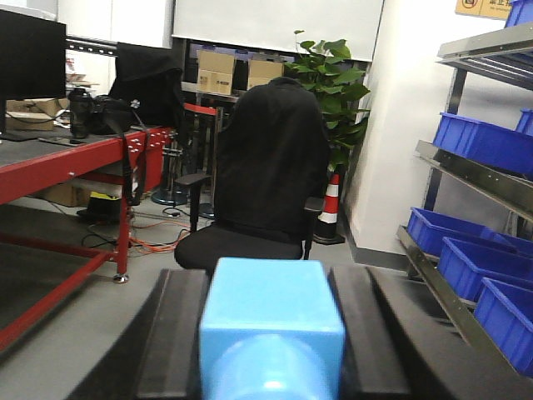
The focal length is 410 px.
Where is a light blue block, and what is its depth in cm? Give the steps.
Pixel: (272, 328)
Opposite edges: (200, 328), (343, 328)
Size in the image = 343 - 200 = 143 px
True size: about 2.8 cm
Distance from the camera = focal length * true size / size in the image = 410 * 2.8 / 143 = 8.0 cm
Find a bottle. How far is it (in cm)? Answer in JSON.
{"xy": [80, 99], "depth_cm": 149.8}
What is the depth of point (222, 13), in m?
3.116
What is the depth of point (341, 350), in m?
0.083
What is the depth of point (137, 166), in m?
1.765
